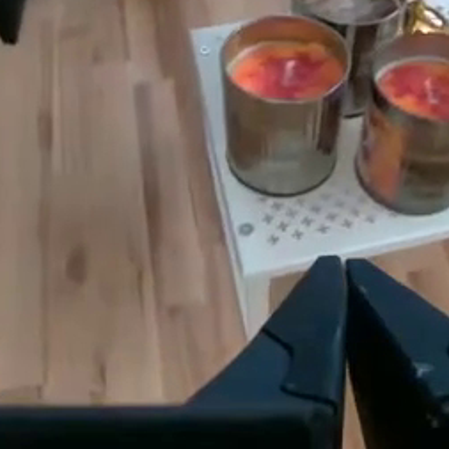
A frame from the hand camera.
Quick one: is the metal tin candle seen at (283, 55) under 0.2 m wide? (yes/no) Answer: yes
